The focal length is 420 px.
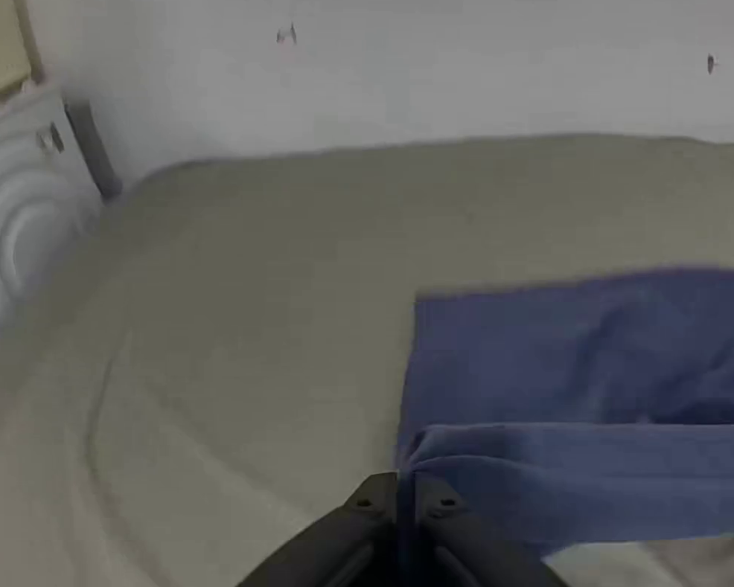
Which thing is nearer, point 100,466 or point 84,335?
point 100,466

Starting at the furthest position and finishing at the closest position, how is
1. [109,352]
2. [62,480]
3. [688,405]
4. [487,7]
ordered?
[487,7]
[109,352]
[62,480]
[688,405]

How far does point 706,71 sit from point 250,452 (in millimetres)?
1127

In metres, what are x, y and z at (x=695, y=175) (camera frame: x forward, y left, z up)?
(0.579, -0.578, 0.217)

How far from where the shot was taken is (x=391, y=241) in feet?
1.731

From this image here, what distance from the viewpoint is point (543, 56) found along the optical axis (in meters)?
0.747

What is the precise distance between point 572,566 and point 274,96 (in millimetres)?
995

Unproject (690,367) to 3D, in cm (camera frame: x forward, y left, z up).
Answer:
(28.3, -27.2, -6.3)

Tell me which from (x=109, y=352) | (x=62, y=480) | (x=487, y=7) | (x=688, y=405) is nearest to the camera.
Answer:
(x=688, y=405)

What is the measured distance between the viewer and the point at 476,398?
0.314 meters

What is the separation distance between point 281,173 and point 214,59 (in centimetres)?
36.5

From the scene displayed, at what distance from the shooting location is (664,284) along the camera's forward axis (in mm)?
366

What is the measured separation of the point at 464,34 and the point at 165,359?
31.59 inches

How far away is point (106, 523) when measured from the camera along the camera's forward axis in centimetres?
27.6

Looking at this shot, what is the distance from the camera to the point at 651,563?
18.6 cm

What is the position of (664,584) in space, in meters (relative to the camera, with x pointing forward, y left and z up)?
(0.173, -0.178, -0.181)

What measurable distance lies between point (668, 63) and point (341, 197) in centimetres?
78.5

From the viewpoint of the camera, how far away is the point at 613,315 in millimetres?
347

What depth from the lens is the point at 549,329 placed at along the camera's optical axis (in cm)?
35.1

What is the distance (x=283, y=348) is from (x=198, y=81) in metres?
0.817

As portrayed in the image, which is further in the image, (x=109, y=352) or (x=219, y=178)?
(x=219, y=178)

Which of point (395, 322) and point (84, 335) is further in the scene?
point (84, 335)

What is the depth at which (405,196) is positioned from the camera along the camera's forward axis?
629 mm
